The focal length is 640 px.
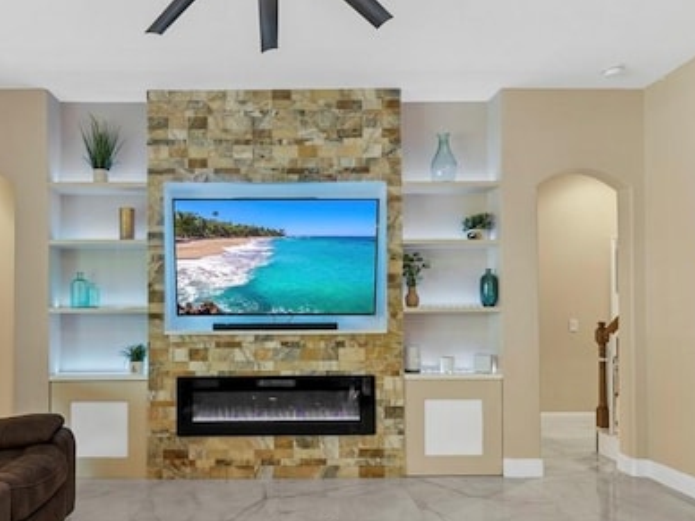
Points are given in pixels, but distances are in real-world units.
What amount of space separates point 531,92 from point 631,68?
698mm

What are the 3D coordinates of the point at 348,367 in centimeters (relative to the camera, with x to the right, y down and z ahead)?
(0, 84, 495)

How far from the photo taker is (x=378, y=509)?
4.09 metres

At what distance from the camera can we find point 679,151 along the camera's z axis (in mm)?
4897

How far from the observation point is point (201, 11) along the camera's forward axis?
12.4ft

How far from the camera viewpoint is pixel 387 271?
16.6ft

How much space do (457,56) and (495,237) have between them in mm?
1460

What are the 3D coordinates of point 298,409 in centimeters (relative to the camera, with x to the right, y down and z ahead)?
(-39, 117, 495)

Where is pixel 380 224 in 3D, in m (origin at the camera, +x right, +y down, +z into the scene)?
(0.24, -0.27, 5.06)

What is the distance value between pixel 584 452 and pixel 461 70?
3578 millimetres

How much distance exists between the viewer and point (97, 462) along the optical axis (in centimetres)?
470

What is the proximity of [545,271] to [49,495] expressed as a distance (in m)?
5.75

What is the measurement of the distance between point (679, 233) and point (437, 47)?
2184mm

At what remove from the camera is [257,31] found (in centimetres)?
405

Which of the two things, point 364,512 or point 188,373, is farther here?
point 188,373

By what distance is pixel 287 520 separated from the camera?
381 cm

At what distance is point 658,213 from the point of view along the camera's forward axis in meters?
5.12

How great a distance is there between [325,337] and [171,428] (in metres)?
1.38

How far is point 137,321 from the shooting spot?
513 cm

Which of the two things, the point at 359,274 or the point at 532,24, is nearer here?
the point at 532,24

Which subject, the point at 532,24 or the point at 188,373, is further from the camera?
the point at 188,373
